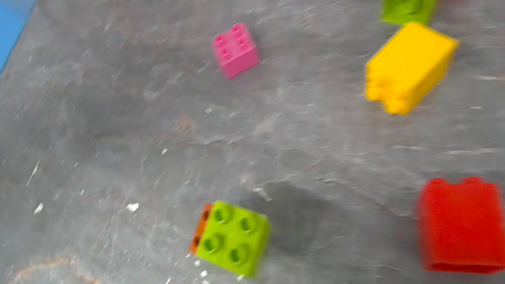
> distance from camera to the lime brick seen at (238,229) in centimeters? Answer in JSON.
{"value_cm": 17.2}
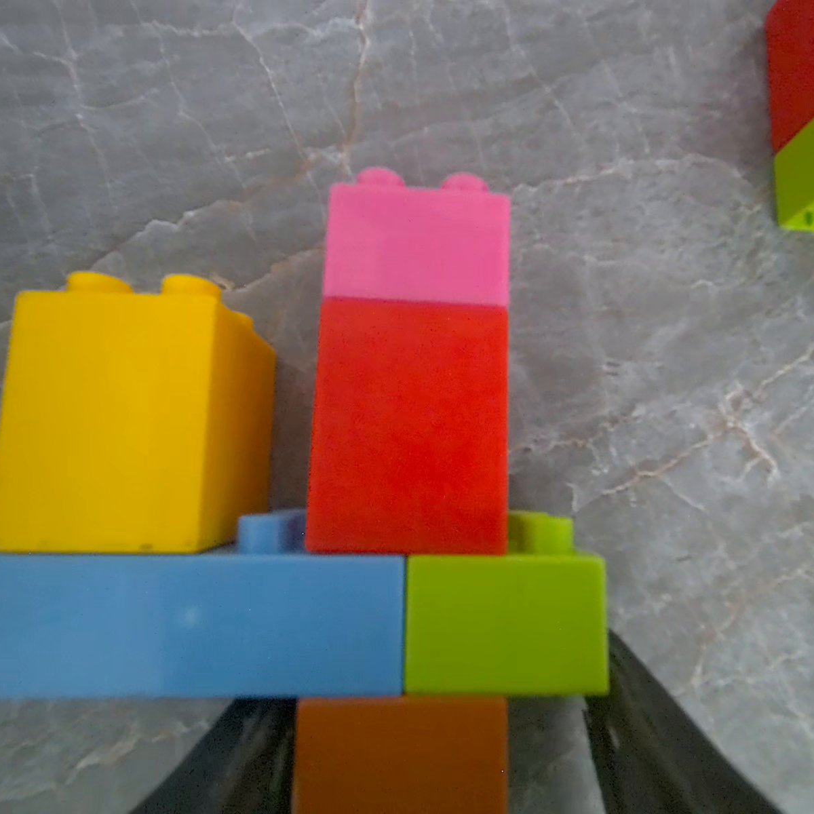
> distance from camera to the pink brick seen at (413,244) in centimeters? Answer in JSON.
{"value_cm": 7.9}
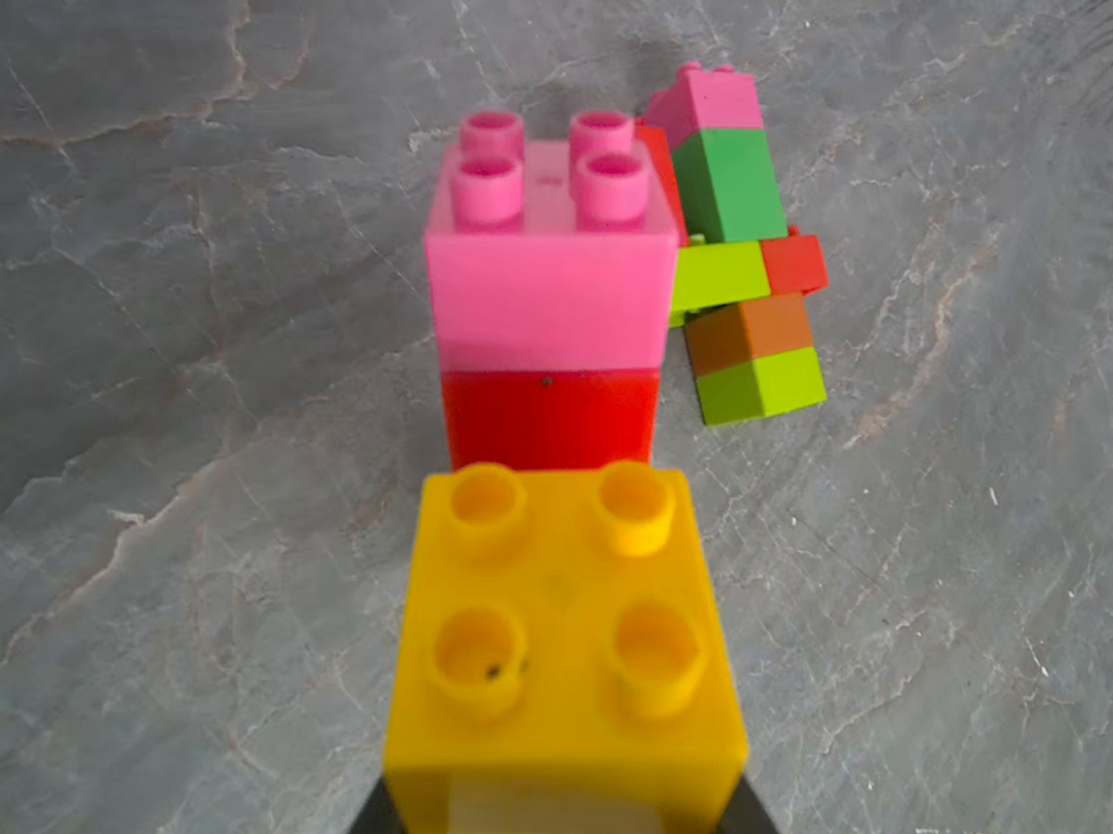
> distance from camera to the yellow brick seen at (565,736) in centimeters? Answer in JSON.
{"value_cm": 5.9}
